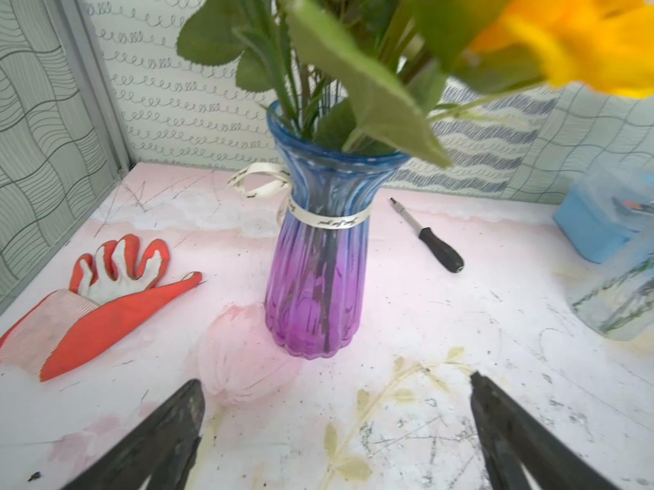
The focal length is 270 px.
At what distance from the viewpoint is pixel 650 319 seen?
306 mm

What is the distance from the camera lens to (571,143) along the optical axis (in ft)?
1.817

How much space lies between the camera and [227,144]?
1.734ft

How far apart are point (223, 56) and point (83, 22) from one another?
1.298ft

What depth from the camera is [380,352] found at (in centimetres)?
30.8

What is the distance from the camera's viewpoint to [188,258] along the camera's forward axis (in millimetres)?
369

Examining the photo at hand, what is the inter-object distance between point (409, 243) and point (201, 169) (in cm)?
39.4

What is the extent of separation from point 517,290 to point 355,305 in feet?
0.953

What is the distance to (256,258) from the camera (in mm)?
384

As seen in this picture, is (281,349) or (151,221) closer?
(281,349)

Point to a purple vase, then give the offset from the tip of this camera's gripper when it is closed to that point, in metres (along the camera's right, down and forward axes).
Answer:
(316, 288), offset (-0.013, -0.015, 0.129)

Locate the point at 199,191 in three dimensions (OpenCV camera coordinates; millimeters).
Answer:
(-214, -85, 470)

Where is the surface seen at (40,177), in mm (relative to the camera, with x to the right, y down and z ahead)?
(-385, -86, 384)

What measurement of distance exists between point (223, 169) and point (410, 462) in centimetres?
52.6

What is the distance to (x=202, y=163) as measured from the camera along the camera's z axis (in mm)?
551

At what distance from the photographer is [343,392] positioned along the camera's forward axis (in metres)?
0.274

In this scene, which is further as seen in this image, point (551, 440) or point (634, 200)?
point (634, 200)
